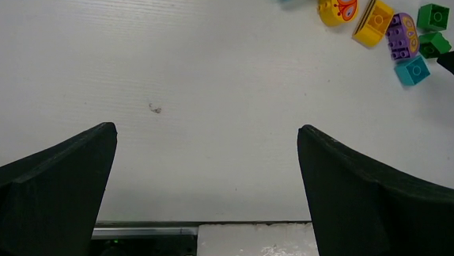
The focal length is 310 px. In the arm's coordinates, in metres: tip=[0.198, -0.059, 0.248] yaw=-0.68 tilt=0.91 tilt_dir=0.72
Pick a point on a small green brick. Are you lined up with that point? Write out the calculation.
Small green brick: at (433, 16)
Spot straight below the gripper: (171, 109)
Error right in the image: about 0.360 m
Error up in the image: about 0.129 m
Image right, in the arm's axes = (cos(yaw), sin(yaw)) = (cos(-0.68), sin(-0.68)) = (0.778, -0.629)
Image up, in the arm's axes = (-sin(yaw), cos(yaw)) = (0.629, 0.778)
Move = error right * image right + error up * image up = 0.360 * (0.778, -0.629) + 0.129 * (0.629, 0.778) = (0.361, -0.126) m
Goal = tip + move = (0.198, -0.059) + (0.361, -0.126) = (0.559, -0.185) m
Length of the move = sqrt(0.361^2 + (-0.126)^2) = 0.382 m
Lined up (within 0.02 m)? 0.382 >= 0.02, so no
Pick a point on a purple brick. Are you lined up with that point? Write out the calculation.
Purple brick: at (401, 33)
Spot straight below the gripper: (171, 109)
Error right in the image: about 0.303 m
Error up in the image: about 0.101 m
Image right, in the arm's axes = (cos(yaw), sin(yaw)) = (cos(-0.68), sin(-0.68)) = (0.778, -0.629)
Image up, in the arm's axes = (-sin(yaw), cos(yaw)) = (0.629, 0.778)
Move = error right * image right + error up * image up = 0.303 * (0.778, -0.629) + 0.101 * (0.629, 0.778) = (0.299, -0.112) m
Goal = tip + move = (0.198, -0.059) + (0.299, -0.112) = (0.497, -0.171) m
Length of the move = sqrt(0.299^2 + (-0.112)^2) = 0.319 m
Lined up (within 0.02 m)? 0.319 >= 0.02, so no
